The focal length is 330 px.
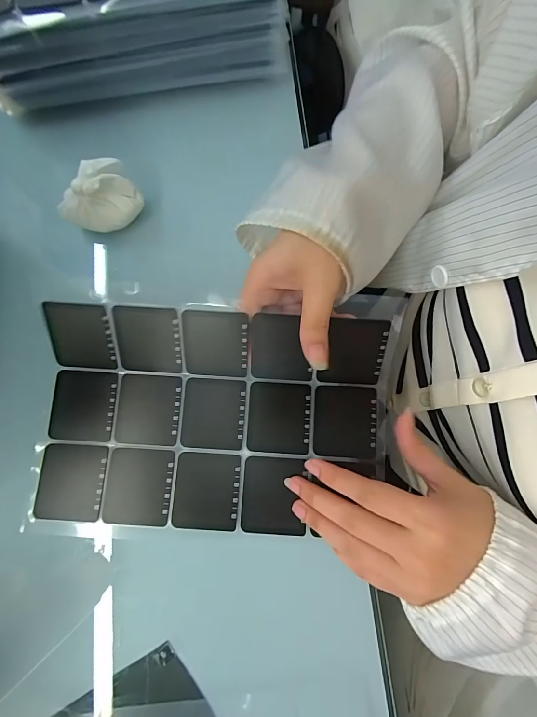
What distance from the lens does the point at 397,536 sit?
7.93 inches

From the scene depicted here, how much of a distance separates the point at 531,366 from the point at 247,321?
0.187 metres

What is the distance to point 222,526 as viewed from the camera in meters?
0.252

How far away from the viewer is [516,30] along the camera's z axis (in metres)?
0.192

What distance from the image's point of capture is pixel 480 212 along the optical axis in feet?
0.756

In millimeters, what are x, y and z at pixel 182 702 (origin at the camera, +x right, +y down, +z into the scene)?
(-59, 237, 228)

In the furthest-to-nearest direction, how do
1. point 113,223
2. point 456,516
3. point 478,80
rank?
point 113,223 → point 478,80 → point 456,516

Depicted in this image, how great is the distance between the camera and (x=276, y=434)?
10.47 inches

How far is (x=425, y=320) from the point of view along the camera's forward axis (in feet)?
1.048

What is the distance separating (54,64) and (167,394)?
12.15 inches

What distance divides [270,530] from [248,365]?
0.417ft

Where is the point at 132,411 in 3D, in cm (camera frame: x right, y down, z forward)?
(-11.2, 4.3, 27.1)

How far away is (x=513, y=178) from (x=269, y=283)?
6.44 inches

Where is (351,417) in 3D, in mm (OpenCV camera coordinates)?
(67, 48, 267)

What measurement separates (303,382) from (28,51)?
36.7 cm

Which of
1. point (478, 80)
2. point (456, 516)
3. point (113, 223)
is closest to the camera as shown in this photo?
point (456, 516)

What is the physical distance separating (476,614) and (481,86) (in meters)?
0.328

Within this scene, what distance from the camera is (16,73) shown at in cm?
29.2

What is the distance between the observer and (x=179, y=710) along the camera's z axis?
8.94 inches

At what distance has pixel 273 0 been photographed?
27.7 cm

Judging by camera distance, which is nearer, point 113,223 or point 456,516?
point 456,516

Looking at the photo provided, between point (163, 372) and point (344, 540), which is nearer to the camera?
point (344, 540)
